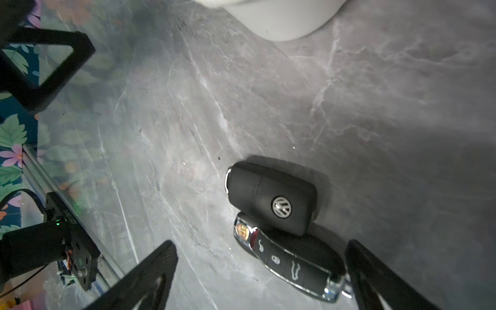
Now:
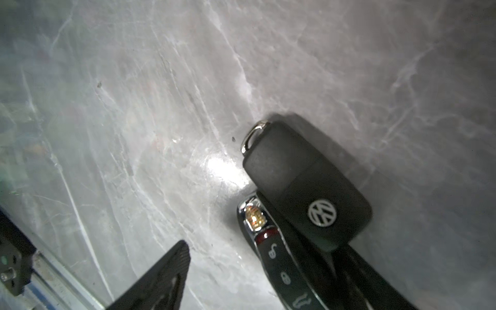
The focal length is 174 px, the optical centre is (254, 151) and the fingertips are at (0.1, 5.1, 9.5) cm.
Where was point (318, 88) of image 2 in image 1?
[266, 117]
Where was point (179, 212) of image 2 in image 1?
[188, 216]
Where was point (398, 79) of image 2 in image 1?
[313, 106]
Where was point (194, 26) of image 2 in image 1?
[192, 87]
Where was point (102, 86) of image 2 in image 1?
[141, 131]
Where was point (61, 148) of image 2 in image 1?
[118, 176]
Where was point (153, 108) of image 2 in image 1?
[171, 142]
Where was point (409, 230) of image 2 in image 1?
[342, 217]
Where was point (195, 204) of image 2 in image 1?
[199, 208]
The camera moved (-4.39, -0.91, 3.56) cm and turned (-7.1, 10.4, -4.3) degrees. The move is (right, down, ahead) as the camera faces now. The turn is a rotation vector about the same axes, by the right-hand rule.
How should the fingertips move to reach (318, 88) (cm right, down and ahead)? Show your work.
Same point in image 1: (266, 117)
Lens distortion: small
With the camera's turn undone = (266, 117) rotated by (7.1, -10.4, 4.3) degrees = (238, 94)
Shift in x = 238 - 318 = -80 px
Pixels from centre = 238 - 254 = -16 px
Depth = (focal length × move right - pixels from centre × move ahead) / shift = (174 × (-4.39) - (-16) × 3.56) / (-80) = (-763.86 - (-56.96)) / (-80) = -706.9 / (-80) = 8.8 cm
Right of the camera ≈ 3.3 cm
Down from the camera ≈ -3.0 cm
Offset = (right, down, depth) - fingertips = (3.3, -3.0, 8.8) - (0.1, 5.1, 9.5) = (3.2, -8.1, -0.7) cm
Would closing now pinch that exact spot? no
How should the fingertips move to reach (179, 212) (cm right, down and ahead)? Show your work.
Same point in image 1: (188, 216)
Lens distortion: small
With the camera's turn undone = (188, 216) rotated by (7.1, -10.4, 4.3) degrees = (148, 191)
Shift in x = 148 - 179 = -31 px
Pixels from centre = 148 - 254 = -106 px
Depth = (focal length × move right - pixels from centre × move ahead) / shift = (174 × (-4.39) - (-106) × 3.56) / (-31) = (-763.86 - (-377.36)) / (-31) = -386.5 / (-31) = 12.5 cm
Right of the camera ≈ -5.4 cm
Down from the camera ≈ 4.1 cm
Offset = (right, down, depth) - fingertips = (-5.4, 4.1, 12.5) - (0.1, 5.1, 9.5) = (-5.5, -1.0, 3.0) cm
Would closing now pinch that exact spot? no
